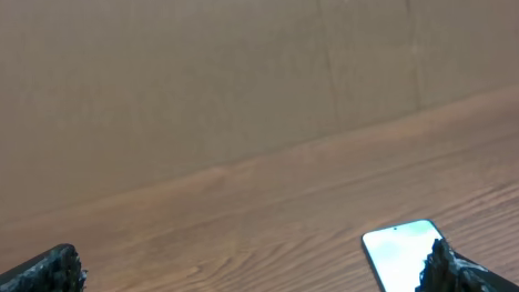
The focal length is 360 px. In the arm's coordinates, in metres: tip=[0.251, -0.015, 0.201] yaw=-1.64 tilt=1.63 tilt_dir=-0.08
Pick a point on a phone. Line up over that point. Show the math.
Phone: at (398, 243)
Where the gripper would land: below the image
Offset right in the image: about 0.097 m
Offset up in the image: about 0.218 m
Image right, in the arm's axes = (cos(yaw), sin(yaw)) = (cos(-1.64), sin(-1.64)) = (-0.069, -0.998)
Image up, in the arm's axes = (-sin(yaw), cos(yaw)) = (0.998, -0.069)
Move = offset right * image right + offset up * image up = 0.097 * (-0.069, -0.998) + 0.218 * (0.998, -0.069) = (0.211, -0.112) m
Goal = tip + move = (0.251, -0.015) + (0.211, -0.112) = (0.462, -0.127) m
Distance to move = sqrt(0.211^2 + (-0.112)^2) = 0.239 m
Lined up before the move (within 0.02 m)? 0.239 >= 0.02, so no
